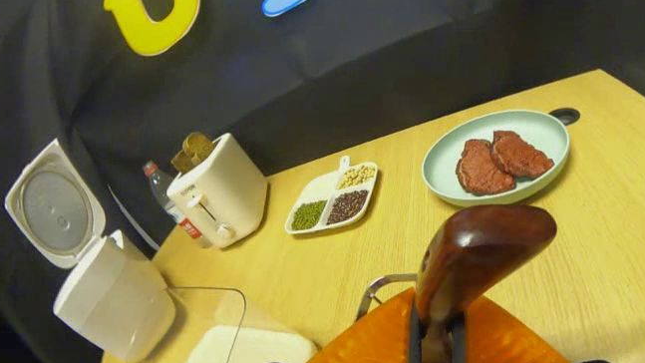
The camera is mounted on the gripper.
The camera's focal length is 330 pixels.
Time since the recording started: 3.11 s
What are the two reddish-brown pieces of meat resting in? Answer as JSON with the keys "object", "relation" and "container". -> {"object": "two pieces of meat", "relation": "in", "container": "pale green pan"}
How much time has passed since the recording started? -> 3.11 seconds have passed since the recording started.
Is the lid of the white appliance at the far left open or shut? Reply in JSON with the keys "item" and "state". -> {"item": "lid of the white appliance", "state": "open"}
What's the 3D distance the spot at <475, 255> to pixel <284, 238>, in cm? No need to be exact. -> 46 cm
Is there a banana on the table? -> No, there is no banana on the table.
